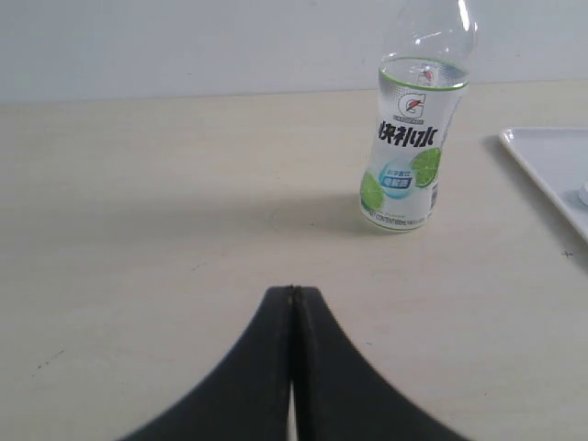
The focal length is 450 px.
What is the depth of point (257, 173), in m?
0.486
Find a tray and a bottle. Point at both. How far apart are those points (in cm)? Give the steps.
Tray: pixel (552, 164), depth ≈ 51.5 cm
Bottle: pixel (410, 155), depth ≈ 36.9 cm
Offset in the image plane ≈ 19.8 cm
Depth offset = 51.5 - 36.9 = 14.6 cm
Distance = √(offset in the image plane² + depth offset²) = √(19.8² + 14.6²) = 24.6 cm
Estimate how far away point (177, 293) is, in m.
0.345
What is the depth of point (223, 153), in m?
0.518
